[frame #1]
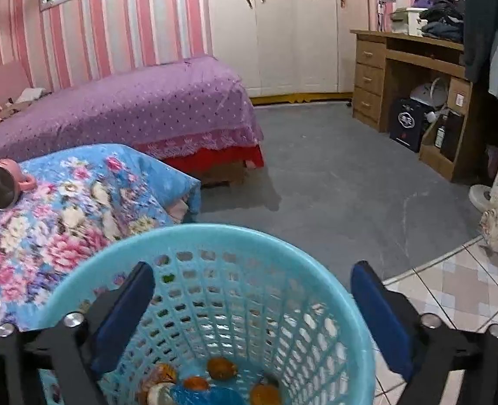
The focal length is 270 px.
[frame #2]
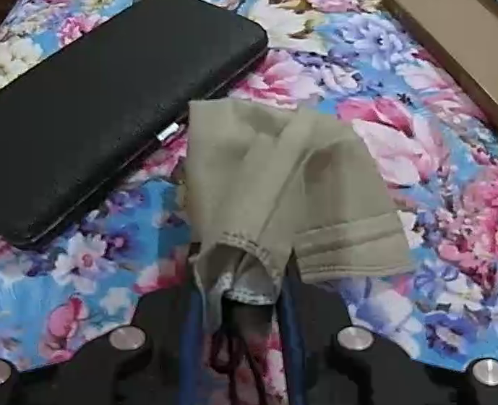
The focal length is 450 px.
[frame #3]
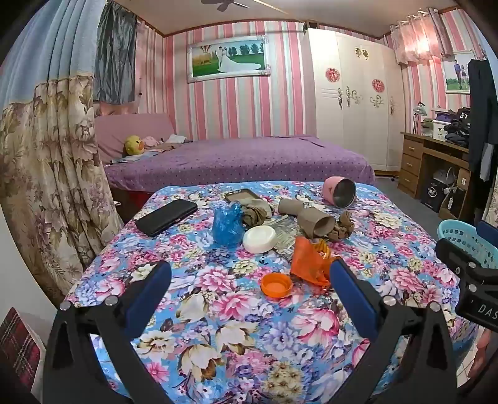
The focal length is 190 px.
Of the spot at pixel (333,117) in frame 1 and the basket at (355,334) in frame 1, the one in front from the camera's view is the basket at (355,334) in frame 1.
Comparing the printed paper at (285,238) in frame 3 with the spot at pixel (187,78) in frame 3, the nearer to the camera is the printed paper at (285,238) in frame 3.
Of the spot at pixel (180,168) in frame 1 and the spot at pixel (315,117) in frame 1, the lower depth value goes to the spot at pixel (180,168) in frame 1.
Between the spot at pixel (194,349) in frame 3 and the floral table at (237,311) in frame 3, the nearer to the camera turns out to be the spot at pixel (194,349) in frame 3.
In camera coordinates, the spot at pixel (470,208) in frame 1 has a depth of 3 feet.
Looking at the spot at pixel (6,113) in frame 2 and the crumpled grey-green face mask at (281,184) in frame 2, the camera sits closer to the crumpled grey-green face mask at (281,184) in frame 2.
